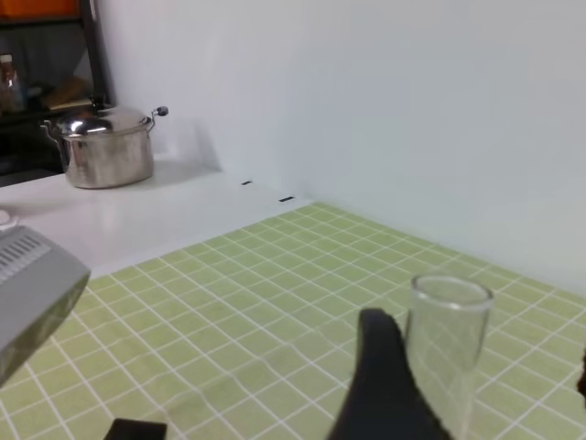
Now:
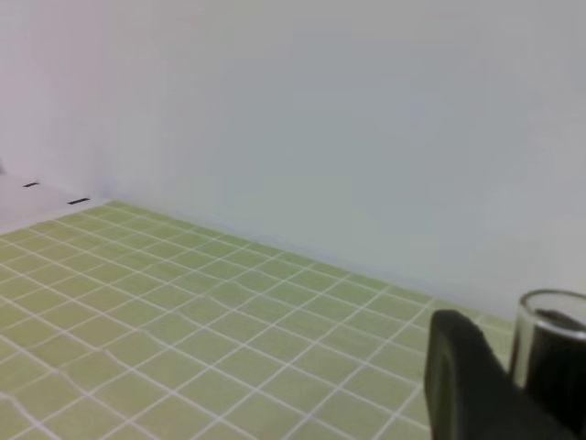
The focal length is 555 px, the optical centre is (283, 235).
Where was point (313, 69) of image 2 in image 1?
[501, 114]
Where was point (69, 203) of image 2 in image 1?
[280, 200]
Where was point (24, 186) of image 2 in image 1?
[242, 184]
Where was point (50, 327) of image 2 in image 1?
[300, 300]
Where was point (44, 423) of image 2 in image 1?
[316, 362]
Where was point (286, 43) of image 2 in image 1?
[479, 92]
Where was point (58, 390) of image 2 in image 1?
[318, 342]
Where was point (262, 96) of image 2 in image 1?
[454, 131]
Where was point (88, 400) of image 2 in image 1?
[339, 351]
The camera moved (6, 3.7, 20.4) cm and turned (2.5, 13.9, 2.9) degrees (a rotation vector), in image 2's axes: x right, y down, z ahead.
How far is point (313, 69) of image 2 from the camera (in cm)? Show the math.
Same point in image 1: (501, 114)
Lens distortion: small
With the camera's turn undone = (501, 114) rotated by (-2.5, -13.9, -2.9) degrees = (350, 139)
Parallax in y = 139 − 69 = 70 px
Pixels from centre = 139 − 235 = -96 px
Depth = (focal length × move down − pixels from centre × move ahead) / parallax = (555 × 3.7 − (-96) × 20.4) / 70 = (2053.5 − (-1958.4)) / 70 = 4011.9 / 70 = 57.3 cm
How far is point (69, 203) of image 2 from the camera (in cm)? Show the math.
Same point in image 1: (280, 200)
Lens distortion: small
With the camera's turn undone = (280, 200) rotated by (-2.5, -13.9, -2.9) degrees = (141, 227)
Parallax in x = 141 − 69 = 72 px
Pixels from centre = 141 − 283 = -142 px
Depth = (focal length × move right − pixels from centre × move ahead) / parallax = (555 × 6 − (-142) × 20.4) / 72 = (3330 − (-2896.8)) / 72 = 6226.8 / 72 = 86.5 cm
